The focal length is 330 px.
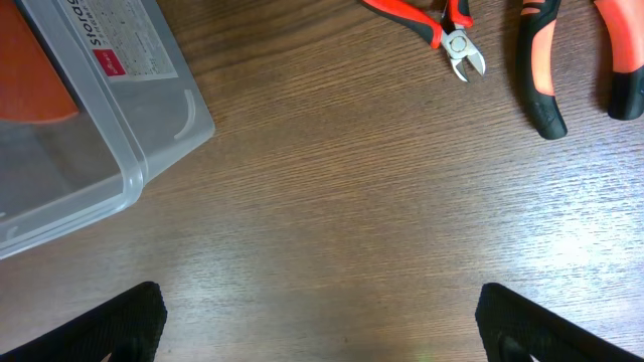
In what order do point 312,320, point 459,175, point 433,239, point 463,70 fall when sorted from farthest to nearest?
1. point 312,320
2. point 433,239
3. point 459,175
4. point 463,70

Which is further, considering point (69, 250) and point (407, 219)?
point (69, 250)

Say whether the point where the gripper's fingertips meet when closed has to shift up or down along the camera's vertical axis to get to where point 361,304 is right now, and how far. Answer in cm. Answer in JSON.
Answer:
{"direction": "down", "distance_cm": 6.8}

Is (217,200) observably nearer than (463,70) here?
No

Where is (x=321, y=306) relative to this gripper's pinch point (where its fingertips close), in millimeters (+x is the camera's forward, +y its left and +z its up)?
(184, -2, -73)

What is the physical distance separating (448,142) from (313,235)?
4.69 inches

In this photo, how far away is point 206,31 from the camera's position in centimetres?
21.1

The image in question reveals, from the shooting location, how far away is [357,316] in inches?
10.85

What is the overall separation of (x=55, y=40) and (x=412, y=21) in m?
0.163

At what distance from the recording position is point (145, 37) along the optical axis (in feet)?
0.586

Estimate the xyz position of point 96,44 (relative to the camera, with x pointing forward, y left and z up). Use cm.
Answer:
(13.8, 9.5, 5.8)

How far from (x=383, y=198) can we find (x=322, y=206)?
0.045 meters

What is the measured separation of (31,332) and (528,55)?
1.803ft

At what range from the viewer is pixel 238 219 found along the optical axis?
26.2 centimetres

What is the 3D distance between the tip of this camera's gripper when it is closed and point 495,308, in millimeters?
48

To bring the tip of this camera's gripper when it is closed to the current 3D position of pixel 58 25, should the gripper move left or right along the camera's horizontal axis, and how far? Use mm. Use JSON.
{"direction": "left", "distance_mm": 100}

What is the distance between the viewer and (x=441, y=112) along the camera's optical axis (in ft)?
0.662

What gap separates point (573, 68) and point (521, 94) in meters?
0.029

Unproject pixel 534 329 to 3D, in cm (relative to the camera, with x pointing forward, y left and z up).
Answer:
(7.0, -4.7, -3.3)

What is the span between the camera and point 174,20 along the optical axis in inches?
8.36

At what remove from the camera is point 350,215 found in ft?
0.790

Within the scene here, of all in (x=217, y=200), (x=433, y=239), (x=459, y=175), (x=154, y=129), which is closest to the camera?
(x=154, y=129)

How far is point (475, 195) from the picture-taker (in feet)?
0.713

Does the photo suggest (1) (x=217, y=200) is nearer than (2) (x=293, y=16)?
No

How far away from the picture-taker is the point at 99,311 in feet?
0.238

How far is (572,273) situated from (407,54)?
18.9 centimetres

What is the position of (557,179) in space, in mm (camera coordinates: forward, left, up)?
(203, -150, 0)
